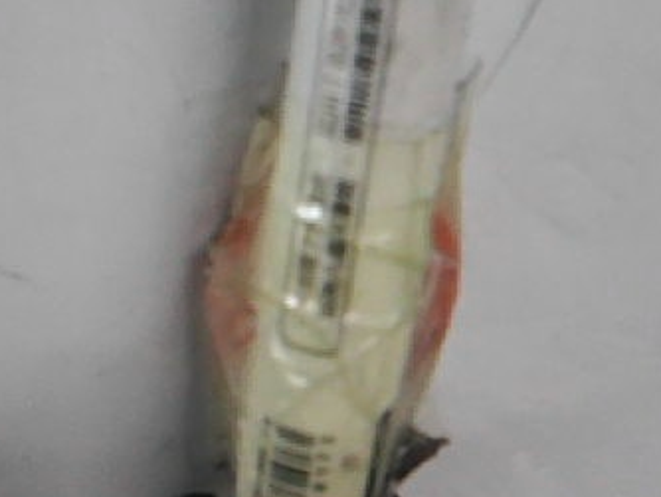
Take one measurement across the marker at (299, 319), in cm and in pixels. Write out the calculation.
True span ≈ 2.7 cm
Opposite edges: (206, 310), (443, 333)
Apparent span = √((443 − 206)² + (333 − 310)²) = 238 px
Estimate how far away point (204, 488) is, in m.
0.127
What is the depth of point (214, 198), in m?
0.111
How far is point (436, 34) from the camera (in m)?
0.089
